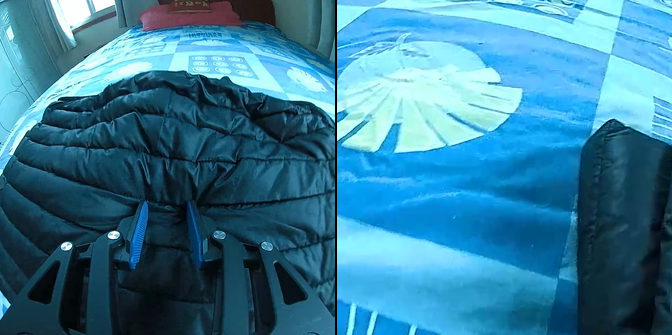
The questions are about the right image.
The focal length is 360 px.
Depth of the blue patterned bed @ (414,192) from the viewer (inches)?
7 in

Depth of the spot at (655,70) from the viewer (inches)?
12 in

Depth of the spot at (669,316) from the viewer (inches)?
4 in

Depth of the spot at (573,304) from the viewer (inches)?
6 in

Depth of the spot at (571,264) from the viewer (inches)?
7 in

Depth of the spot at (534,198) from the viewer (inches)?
8 in

